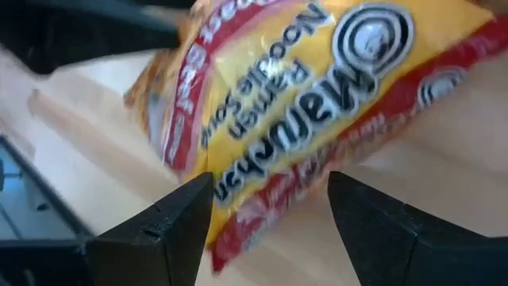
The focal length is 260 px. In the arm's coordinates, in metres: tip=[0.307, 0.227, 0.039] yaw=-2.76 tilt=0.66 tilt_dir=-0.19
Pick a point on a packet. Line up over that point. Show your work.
Packet: at (298, 79)
Where the gripper would land: (278, 186)
Gap right in the picture: about 0.015 m
Gap up in the picture: about 0.042 m
Picture right, in the arm's axes = (cos(yaw), sin(yaw)) = (cos(-2.76), sin(-2.76)) = (-0.928, -0.372)
Picture up, in the arm's axes = (-sin(yaw), cos(yaw)) = (0.372, -0.928)
Move = gap right * picture right + gap up * picture up = 0.015 * (-0.928, -0.372) + 0.042 * (0.372, -0.928) = (0.002, -0.045) m
New position = tip + move = (0.307, 0.227) + (0.002, -0.045) = (0.309, 0.182) m
Distance to move = sqrt(0.002^2 + (-0.045)^2) = 0.045 m
Lined up already (within 0.02 m)? 0.045 >= 0.02, so no
